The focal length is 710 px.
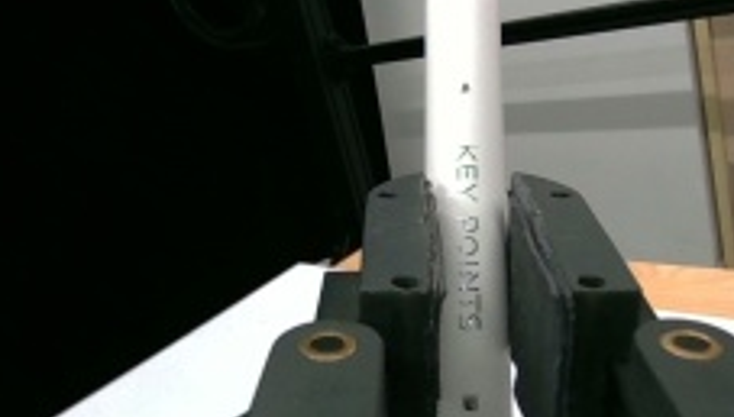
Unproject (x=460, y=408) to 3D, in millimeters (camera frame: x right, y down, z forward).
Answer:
(13, 27, 94)

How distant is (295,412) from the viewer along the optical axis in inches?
2.49

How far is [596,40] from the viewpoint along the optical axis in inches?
54.47

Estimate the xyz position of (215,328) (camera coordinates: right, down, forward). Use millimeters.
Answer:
(-118, 94, 563)

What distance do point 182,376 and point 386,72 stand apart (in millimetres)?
1272

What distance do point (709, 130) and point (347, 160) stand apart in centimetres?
74.2

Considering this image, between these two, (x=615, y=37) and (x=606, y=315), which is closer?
(x=606, y=315)

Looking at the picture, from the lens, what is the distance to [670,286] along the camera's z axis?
47.6cm

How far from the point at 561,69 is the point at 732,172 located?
15.91 inches

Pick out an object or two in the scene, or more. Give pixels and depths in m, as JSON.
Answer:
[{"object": "white cylindrical pen", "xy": [464, 172], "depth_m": 0.112}]

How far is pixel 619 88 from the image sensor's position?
1394 mm

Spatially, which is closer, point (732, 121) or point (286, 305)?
point (286, 305)

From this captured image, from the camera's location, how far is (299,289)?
0.589 m

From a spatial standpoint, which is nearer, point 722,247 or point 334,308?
point 334,308

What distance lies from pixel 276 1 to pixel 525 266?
145.3cm

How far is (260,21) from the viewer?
1.511m

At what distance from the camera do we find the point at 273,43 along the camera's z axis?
1530 mm

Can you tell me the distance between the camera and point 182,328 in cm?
143.4
